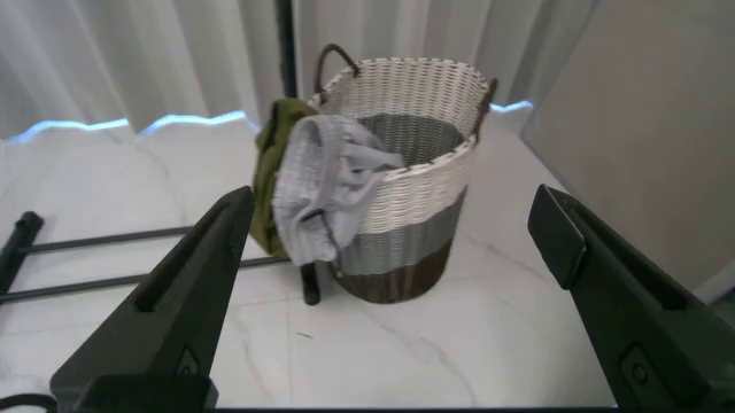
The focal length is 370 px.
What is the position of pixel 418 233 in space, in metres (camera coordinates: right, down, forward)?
(0.100, 0.050, 0.693)

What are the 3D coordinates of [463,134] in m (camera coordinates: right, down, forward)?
(0.233, -0.171, 0.879)

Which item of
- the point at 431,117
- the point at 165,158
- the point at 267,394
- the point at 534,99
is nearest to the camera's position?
the point at 267,394

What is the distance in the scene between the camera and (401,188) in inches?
22.76

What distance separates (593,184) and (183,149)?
4.405ft

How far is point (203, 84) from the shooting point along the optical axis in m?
1.311

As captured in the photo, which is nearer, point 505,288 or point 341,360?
point 341,360

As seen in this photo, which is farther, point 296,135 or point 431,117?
point 431,117

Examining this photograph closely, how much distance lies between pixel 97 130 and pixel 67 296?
70.9cm

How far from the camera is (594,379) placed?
0.809 meters

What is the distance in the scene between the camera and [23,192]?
42.13 inches

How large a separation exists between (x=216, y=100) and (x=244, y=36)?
30.0 centimetres

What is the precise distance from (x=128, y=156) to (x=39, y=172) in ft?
0.807

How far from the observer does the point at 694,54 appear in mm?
884

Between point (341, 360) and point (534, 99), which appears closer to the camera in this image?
point (341, 360)

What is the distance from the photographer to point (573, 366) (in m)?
0.829

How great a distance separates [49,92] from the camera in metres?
1.261

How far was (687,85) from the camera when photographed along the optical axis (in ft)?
2.948

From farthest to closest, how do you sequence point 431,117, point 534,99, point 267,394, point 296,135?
point 534,99
point 431,117
point 267,394
point 296,135

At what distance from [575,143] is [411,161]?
598mm

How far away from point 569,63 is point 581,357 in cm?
92.8

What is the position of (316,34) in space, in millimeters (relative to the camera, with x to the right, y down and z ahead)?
(-163, -575, 1236)

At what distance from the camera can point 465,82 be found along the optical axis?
861 mm
